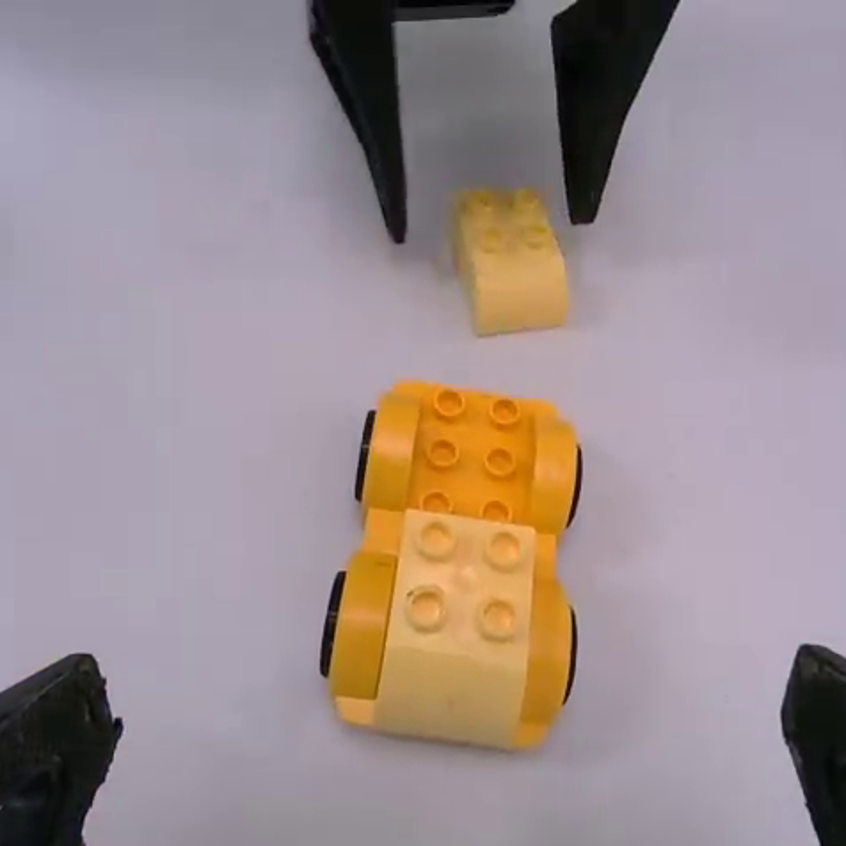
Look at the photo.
If this photo were flipped upside down, would the pale yellow block at (x=459, y=638) appear below the small yellow block at (x=505, y=247)? -> No.
If the pale yellow block at (x=459, y=638) were moved to exactly where the small yellow block at (x=505, y=247) is, would it look smaller in the photo? -> Yes.
If you spun the picture half a turn, which of the pale yellow block at (x=459, y=638) or the small yellow block at (x=505, y=247) would sit higher in the frame? -> The pale yellow block.
